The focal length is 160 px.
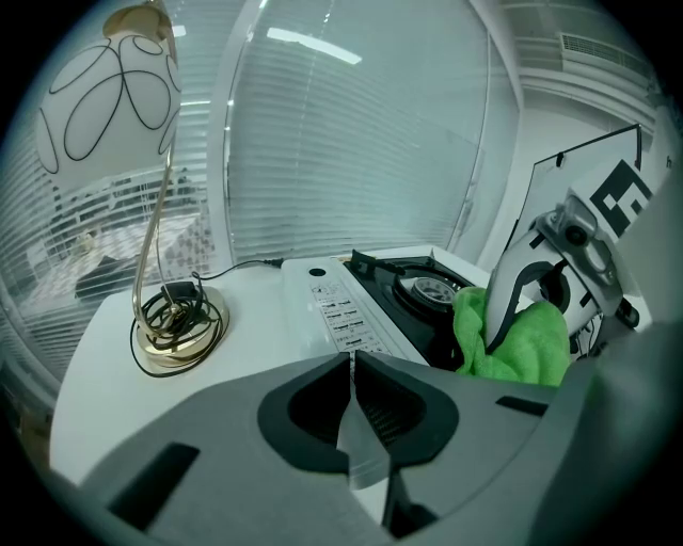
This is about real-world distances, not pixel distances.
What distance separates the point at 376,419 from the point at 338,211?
44.7cm

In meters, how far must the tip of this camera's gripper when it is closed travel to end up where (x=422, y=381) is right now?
0.055

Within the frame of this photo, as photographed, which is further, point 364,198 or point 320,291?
point 364,198

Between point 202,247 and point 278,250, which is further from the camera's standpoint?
point 278,250

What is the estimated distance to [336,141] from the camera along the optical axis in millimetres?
331

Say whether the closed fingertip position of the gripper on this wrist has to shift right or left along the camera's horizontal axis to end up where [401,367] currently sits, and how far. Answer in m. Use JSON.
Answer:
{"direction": "right", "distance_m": 0.023}

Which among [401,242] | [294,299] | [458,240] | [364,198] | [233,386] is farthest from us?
[458,240]

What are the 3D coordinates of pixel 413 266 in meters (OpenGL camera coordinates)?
(0.117, 0.012, -0.269)

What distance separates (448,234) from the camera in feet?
2.620

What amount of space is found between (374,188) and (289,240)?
291 millimetres

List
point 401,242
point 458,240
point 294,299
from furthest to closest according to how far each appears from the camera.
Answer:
point 458,240, point 401,242, point 294,299

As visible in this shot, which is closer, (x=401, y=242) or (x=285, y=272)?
(x=285, y=272)

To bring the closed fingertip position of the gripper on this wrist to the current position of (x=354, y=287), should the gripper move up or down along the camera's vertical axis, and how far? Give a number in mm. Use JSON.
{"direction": "up", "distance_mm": 35}

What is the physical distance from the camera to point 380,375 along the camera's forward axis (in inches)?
2.93

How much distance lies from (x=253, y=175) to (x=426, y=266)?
39.8cm

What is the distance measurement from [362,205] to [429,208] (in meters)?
0.352

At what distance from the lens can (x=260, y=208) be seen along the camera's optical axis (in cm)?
33.4

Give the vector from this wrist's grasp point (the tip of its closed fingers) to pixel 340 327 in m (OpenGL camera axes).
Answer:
(-0.013, 0.004, -0.028)

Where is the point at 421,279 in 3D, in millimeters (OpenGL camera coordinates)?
(119, -11, -244)

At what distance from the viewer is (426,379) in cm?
6.3

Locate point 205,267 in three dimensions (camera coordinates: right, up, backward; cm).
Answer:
(-32.0, 1.3, -29.9)

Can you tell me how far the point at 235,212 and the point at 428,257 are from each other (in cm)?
43.7

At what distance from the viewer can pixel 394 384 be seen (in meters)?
0.063

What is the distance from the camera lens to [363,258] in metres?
0.241

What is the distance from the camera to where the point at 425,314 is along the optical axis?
170 millimetres

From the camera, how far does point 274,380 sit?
6.4 cm

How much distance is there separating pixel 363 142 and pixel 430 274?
14.91 inches
